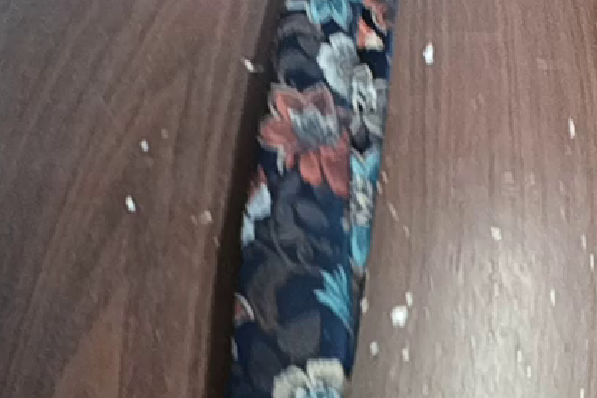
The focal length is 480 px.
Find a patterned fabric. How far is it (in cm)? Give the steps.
Location: (307, 221)
Endpoints: (242, 234), (367, 249)
Apparent size = sqrt((367 - 242)^2 + (249 - 234)^2) = 126 px
Actual size: about 3.6 cm
Depth = focal length * actual size / apparent size = 480 * 3.6 / 126 = 13.7 cm
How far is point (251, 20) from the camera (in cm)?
17.5
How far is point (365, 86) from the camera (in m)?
0.159
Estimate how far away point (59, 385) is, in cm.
13.0
